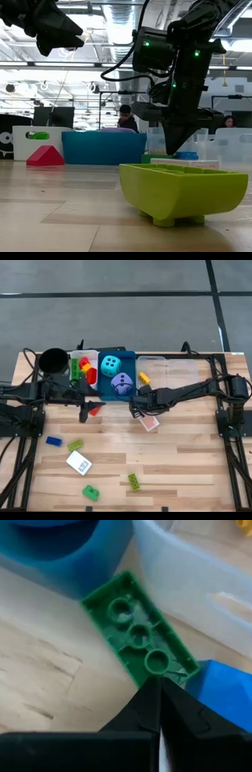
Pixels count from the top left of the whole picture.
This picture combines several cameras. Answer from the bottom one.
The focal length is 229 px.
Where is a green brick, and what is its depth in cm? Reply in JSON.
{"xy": [137, 637], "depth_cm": 12.1}
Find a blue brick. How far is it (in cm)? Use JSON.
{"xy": [229, 694], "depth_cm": 10.4}
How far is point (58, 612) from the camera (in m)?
0.139
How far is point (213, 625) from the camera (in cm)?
14.0
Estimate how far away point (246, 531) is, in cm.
13.8
